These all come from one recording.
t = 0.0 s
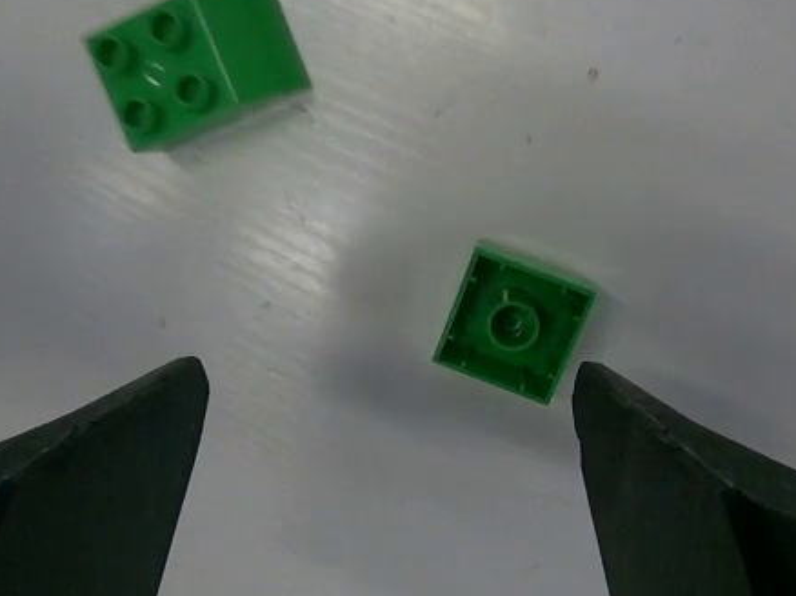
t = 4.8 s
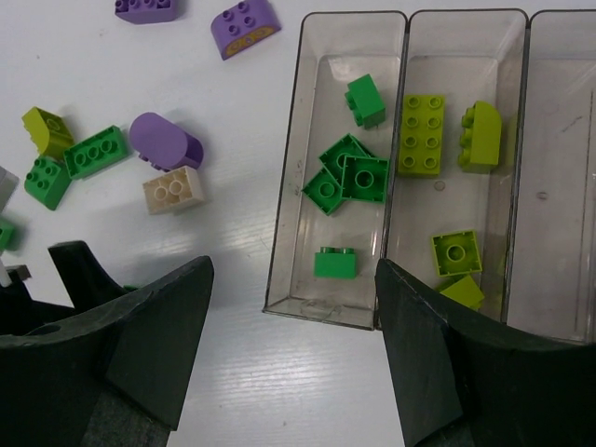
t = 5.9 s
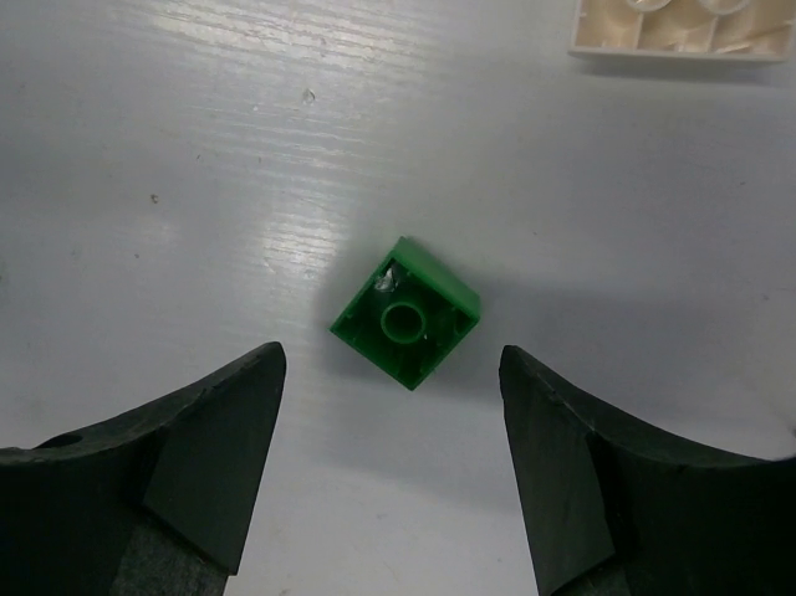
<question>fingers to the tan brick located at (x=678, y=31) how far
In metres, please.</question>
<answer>0.109 meters.</answer>
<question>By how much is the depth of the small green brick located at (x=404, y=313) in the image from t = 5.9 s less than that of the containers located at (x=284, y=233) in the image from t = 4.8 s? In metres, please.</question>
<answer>0.142 meters.</answer>
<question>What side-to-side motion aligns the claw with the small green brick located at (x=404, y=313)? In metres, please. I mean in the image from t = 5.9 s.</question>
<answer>0.004 meters right.</answer>
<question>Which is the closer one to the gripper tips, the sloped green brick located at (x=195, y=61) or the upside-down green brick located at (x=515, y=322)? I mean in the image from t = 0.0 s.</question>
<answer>The upside-down green brick.</answer>
